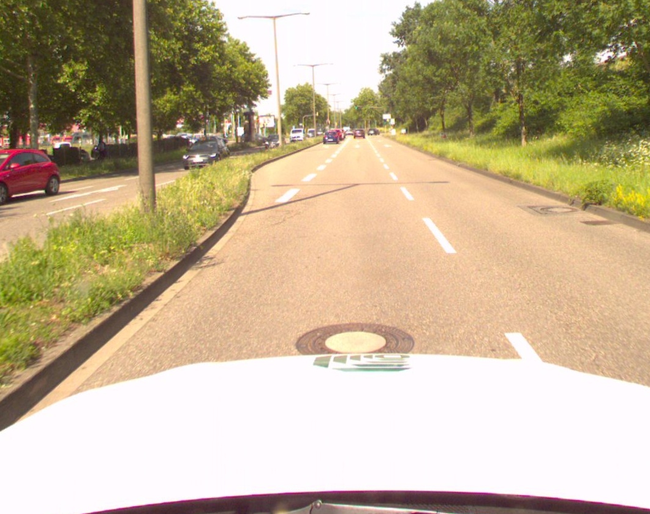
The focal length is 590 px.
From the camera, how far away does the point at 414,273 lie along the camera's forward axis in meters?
6.55

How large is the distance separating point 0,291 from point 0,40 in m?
21.5

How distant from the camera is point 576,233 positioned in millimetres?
8606

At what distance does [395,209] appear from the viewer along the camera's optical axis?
11634mm

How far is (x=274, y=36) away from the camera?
135 feet

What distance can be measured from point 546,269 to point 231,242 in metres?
4.24

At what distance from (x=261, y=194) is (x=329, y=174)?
6.79 metres

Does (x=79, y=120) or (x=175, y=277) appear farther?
(x=79, y=120)

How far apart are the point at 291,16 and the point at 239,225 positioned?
3491 centimetres

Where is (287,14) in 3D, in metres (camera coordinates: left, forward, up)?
(2.73, 40.48, 17.11)

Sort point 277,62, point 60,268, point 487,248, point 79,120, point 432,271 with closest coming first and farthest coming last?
point 60,268
point 432,271
point 487,248
point 277,62
point 79,120

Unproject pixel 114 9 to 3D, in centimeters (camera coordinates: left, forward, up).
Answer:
(960, 2587, 1102)

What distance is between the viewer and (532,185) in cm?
1427

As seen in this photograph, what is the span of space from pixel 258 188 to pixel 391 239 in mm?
9033

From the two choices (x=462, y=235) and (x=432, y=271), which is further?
(x=462, y=235)

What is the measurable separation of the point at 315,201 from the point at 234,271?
6728 mm

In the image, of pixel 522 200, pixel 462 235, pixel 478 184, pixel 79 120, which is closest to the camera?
pixel 462 235

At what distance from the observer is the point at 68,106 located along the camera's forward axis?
136 feet

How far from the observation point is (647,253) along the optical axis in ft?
23.2

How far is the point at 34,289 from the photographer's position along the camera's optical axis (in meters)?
5.16

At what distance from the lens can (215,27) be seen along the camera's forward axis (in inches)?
1507

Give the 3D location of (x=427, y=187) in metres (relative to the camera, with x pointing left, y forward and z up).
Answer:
(-2.80, 15.95, 1.84)
